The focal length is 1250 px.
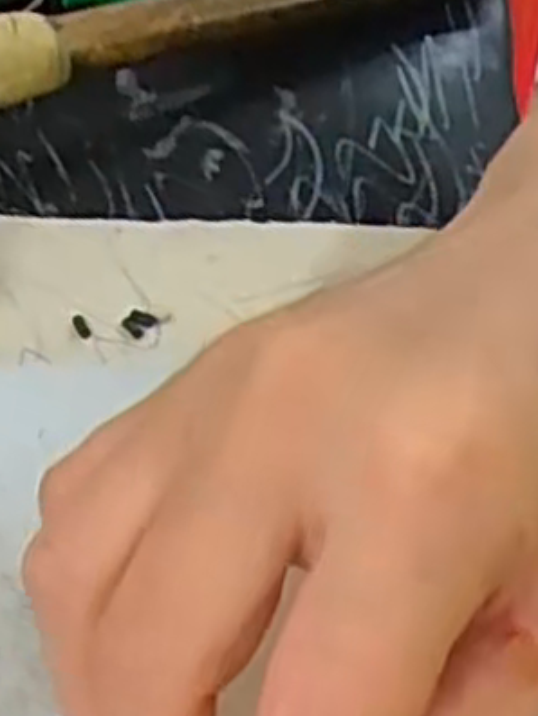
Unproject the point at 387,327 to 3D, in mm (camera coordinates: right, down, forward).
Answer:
(17, -4, 176)

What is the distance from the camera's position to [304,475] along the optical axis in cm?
16.4

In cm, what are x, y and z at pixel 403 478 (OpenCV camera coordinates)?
(1.7, 1.5, 15.5)

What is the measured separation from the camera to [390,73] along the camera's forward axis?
1.213ft

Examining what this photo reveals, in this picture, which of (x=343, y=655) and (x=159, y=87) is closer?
(x=343, y=655)

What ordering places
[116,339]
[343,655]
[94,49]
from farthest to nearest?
[94,49], [116,339], [343,655]

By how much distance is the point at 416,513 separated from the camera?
15.4 centimetres

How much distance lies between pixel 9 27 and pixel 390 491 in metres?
0.21

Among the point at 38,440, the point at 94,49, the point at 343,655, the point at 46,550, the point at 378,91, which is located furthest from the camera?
the point at 378,91

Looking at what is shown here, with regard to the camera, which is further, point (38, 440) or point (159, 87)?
point (159, 87)

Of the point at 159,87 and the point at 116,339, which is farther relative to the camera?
the point at 159,87

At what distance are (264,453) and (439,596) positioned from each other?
0.03 m

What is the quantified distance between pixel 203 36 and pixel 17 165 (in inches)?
2.44

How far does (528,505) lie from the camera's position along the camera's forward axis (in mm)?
158

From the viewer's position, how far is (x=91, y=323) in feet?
0.91

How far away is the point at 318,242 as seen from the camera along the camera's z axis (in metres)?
0.30

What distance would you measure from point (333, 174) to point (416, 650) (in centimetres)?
20.0

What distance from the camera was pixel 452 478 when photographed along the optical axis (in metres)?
0.15

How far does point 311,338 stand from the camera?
175mm

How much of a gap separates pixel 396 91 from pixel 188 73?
6.0cm

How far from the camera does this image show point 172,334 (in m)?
0.28

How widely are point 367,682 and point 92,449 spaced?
64mm

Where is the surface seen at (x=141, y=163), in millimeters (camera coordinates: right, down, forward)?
(-34, -52, 335)
